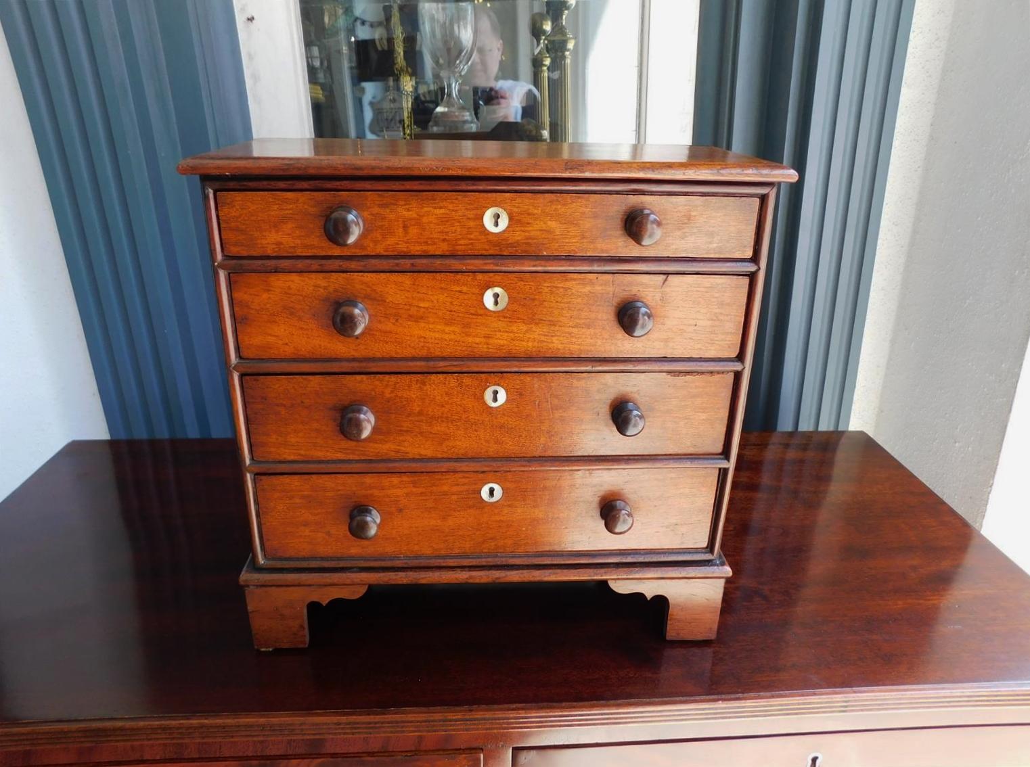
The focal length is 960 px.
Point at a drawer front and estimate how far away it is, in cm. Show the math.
Pixel: (473, 233)
Opposite edges: (221, 220), (753, 224)
Size in the image = sqrt((753 - 221)**2 + (224 - 220)**2) = 532 px
True size ~ 32.8 cm
Depth = focal length * true size / size in the image = 960 * 32.8 / 532 = 59.2 cm
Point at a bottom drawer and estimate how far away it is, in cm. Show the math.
Pixel: (482, 513)
Opposite edges: (260, 517), (712, 504)
Size in the image = sqrt((712 - 260)**2 + (517 - 504)**2) = 452 px
True size ~ 31.4 cm
Depth = focal length * true size / size in the image = 960 * 31.4 / 452 = 66.7 cm
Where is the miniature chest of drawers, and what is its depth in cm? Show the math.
Pixel: (484, 362)
Opposite edges: (229, 370), (748, 357)
Size in the image = sqrt((748 - 229)**2 + (370 - 357)**2) = 519 px
True size ~ 33.8 cm
Depth = focal length * true size / size in the image = 960 * 33.8 / 519 = 62.5 cm
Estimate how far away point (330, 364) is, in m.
0.616
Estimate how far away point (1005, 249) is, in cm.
82.2
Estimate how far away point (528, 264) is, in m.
0.600
